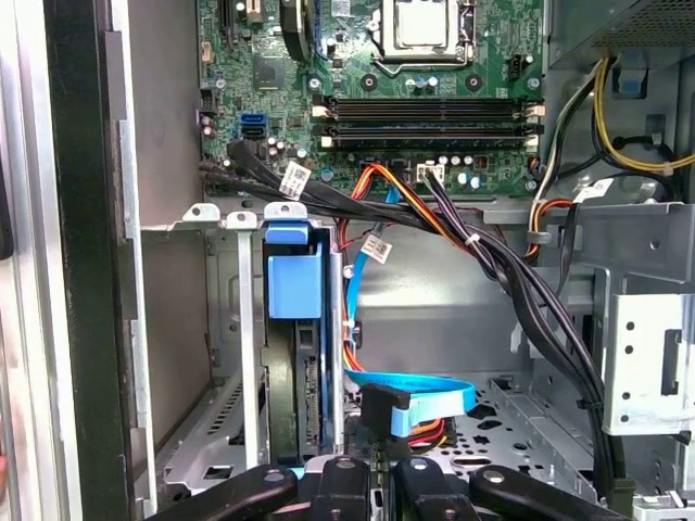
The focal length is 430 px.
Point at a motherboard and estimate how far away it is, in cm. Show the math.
Pixel: (416, 87)
Endpoints: (201, 97), (541, 97)
Apparent size = 541 − 201 = 340 px
Physical size ≈ 24.1 cm
Distance = focal length × physical size / apparent size = 430 × 24.1 / 340 = 30.5 cm
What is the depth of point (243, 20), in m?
0.298
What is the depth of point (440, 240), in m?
0.335
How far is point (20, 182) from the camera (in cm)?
32.6
